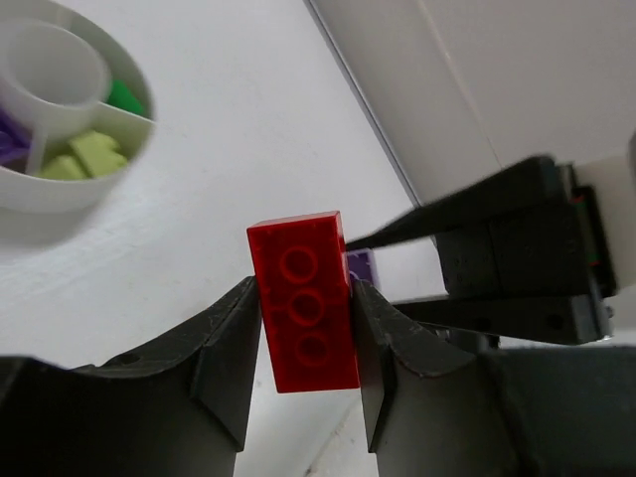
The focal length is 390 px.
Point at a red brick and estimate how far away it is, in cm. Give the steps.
Pixel: (303, 303)
Edges: (292, 218), (319, 390)
Size in pixels = √((319 − 292)² + (390 − 218)²) = 174 px
True size ≈ 6.5 cm
Distance from the camera = focal length × true size ÷ size in pixels = 390 × 6.5 ÷ 174 = 14.6 cm
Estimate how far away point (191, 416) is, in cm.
6.7
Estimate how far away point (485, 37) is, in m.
0.619
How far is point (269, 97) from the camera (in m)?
0.557
